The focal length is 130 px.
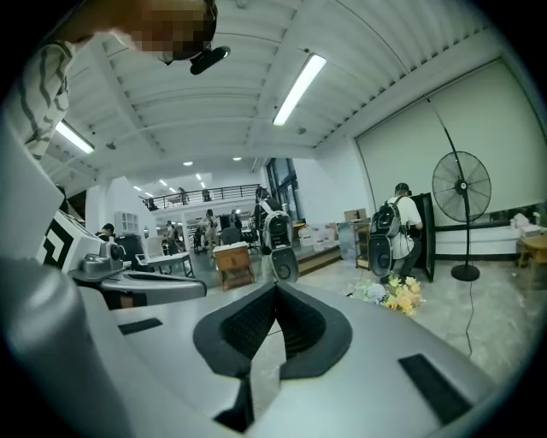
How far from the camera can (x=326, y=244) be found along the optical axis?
2896mm

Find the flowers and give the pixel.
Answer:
[389,293]

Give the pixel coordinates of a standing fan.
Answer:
[461, 191]

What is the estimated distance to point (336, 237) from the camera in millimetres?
3030

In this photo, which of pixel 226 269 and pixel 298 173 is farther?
pixel 298 173

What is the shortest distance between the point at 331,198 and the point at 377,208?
1.196m

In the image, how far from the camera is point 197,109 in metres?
1.368

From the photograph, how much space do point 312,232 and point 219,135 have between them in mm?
2925

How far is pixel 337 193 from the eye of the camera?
9.823ft

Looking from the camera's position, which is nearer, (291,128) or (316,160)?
(291,128)

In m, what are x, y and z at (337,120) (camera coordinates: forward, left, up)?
(2.113, -1.291, 2.024)

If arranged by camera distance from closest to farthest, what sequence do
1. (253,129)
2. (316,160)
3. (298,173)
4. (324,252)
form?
(253,129), (324,252), (316,160), (298,173)

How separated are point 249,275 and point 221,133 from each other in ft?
9.089

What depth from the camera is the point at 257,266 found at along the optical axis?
257.2 cm

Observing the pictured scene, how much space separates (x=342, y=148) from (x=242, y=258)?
10.319 feet

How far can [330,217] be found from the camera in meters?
3.343

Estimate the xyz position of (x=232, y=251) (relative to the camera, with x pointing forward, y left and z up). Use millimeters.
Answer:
(2085, 713, -547)

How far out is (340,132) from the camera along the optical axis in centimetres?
237.8

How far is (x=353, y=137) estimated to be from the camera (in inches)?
90.26
